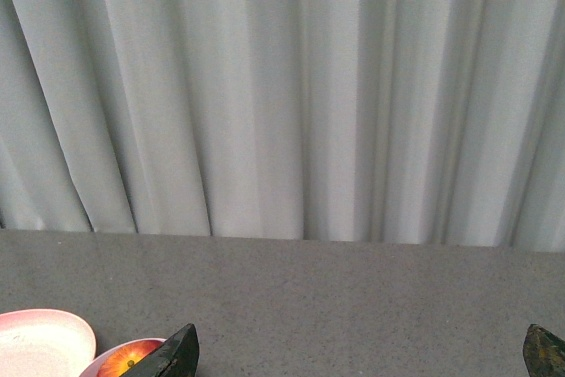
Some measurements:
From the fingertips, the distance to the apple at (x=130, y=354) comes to 36.4 cm.
